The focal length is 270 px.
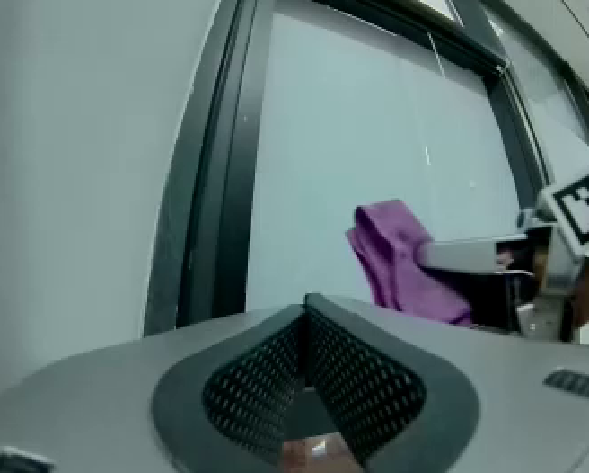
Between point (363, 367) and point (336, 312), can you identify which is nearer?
point (363, 367)

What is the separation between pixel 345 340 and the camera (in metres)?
0.090

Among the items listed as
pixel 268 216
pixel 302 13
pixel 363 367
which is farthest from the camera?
pixel 302 13

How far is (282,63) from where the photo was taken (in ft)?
1.477

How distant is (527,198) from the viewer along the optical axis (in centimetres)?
62.2

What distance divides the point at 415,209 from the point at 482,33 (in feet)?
2.914

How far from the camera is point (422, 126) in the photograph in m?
0.543

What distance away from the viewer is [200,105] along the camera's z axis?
0.294 metres

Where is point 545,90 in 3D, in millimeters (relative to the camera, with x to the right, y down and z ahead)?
(1370, -702, 994)

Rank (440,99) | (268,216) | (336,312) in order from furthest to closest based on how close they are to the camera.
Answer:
(440,99), (268,216), (336,312)

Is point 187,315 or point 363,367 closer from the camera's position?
point 363,367

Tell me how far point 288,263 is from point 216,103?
0.799 ft

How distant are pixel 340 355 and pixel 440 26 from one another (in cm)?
83.3

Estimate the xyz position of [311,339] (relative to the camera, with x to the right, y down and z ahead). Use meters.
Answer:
(0.007, 0.041, 0.110)

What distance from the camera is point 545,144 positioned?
0.591 meters

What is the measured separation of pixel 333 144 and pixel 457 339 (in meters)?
0.425

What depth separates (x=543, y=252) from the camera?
0.561 ft

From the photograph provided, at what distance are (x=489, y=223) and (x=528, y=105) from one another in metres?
0.451

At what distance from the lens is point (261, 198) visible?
399 millimetres

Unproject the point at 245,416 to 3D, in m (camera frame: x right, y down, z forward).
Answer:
(-0.016, 0.058, 0.083)

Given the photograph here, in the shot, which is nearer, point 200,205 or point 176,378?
point 176,378

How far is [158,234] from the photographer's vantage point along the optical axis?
0.264 meters

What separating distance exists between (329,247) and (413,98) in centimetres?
43.1
